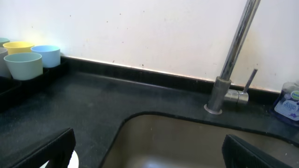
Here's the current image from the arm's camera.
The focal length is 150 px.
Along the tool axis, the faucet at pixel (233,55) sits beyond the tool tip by 27.7 centimetres.
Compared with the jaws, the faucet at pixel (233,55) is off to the right.
